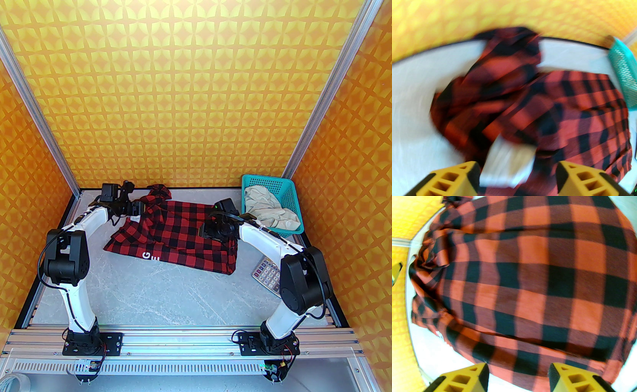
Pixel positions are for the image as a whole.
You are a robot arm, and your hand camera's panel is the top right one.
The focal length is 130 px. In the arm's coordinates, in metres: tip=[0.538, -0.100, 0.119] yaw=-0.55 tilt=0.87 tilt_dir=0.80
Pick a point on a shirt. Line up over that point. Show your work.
Shirt: pixel (564, 114)
Spot straight below the gripper: (491, 154)
Offset right in the picture ≈ 0.141 m
Offset up in the picture ≈ 0.071 m
Picture right, in the arm's axes = (cos(yaw), sin(yaw)) = (cos(-0.55), sin(-0.55)) = (0.853, -0.523)
Picture up, in the arm's axes = (-sin(yaw), cos(yaw)) = (0.523, 0.853)
Move = offset right × picture right + offset up × picture up = 0.141 × (0.853, -0.523) + 0.071 × (0.523, 0.853) = (0.157, -0.013) m
Target = tip + move = (0.538, -0.100) + (0.157, -0.013) = (0.695, -0.113) m
Length of the move = √(0.157² + (-0.013)²) = 0.158 m
Lined up to begin with (within 0.02 m)? 0.158 ≥ 0.02, so no
